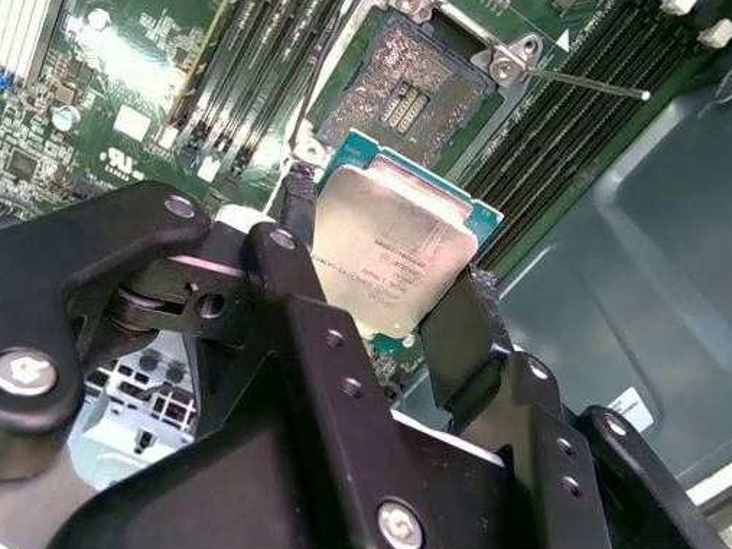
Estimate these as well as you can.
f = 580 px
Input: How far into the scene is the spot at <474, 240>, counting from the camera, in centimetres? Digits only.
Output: 14.5
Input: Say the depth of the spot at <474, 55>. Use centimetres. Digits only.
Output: 23.1
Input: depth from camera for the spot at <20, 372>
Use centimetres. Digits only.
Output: 6.0
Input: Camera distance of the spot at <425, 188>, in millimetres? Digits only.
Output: 142
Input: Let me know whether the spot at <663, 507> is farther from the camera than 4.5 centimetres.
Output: yep
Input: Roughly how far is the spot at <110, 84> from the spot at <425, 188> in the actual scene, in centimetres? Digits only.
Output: 16.3
